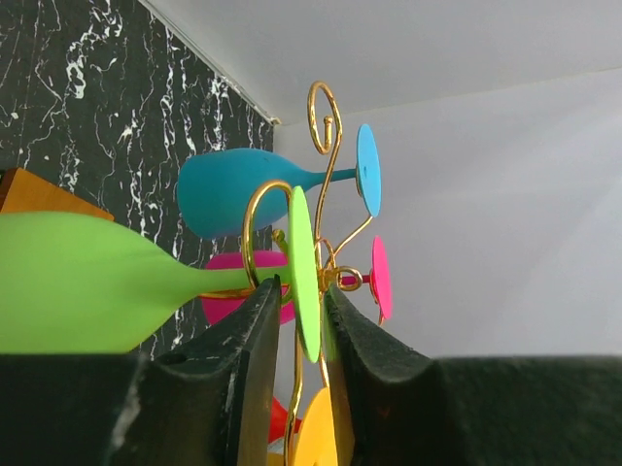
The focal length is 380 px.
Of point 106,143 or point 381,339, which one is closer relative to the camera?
point 381,339

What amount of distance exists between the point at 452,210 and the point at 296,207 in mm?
743

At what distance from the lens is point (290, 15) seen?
651 millimetres

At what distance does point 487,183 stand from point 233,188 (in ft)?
2.110

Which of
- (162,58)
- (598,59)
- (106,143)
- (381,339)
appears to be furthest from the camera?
(598,59)

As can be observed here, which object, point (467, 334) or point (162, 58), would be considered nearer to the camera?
point (162, 58)

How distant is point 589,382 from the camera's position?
32 millimetres

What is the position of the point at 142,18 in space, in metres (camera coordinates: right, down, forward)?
(-0.242, -0.325, 0.565)

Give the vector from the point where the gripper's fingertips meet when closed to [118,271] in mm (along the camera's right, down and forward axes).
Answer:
(-80, -3, 17)

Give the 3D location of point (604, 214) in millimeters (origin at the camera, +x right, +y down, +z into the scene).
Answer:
(564, -41, 707)

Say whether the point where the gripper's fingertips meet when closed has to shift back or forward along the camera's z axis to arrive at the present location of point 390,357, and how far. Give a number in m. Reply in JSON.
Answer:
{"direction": "back", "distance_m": 0.076}

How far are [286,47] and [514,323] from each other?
0.693 m

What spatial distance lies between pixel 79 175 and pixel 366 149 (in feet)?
1.130

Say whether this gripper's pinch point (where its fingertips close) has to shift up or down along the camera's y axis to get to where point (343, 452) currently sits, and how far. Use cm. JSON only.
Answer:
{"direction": "down", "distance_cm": 3.2}

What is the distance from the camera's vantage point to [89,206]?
436mm

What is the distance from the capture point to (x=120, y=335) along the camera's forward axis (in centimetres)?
17.4

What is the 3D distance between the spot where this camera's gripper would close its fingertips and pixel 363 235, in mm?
753

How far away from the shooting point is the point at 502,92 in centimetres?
83.5

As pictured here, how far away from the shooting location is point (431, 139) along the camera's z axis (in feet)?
2.873

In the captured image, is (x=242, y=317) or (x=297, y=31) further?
(x=297, y=31)

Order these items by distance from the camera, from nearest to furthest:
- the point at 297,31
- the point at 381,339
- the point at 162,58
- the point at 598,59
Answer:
the point at 381,339, the point at 162,58, the point at 297,31, the point at 598,59

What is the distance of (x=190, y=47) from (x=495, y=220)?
0.679 metres

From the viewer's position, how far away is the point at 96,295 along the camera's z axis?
0.535 ft

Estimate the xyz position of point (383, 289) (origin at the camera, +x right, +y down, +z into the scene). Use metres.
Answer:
(0.072, 0.049, 0.346)

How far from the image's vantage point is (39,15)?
1.368 ft

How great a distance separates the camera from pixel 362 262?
34.60 inches

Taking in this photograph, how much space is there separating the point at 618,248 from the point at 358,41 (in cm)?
61.3
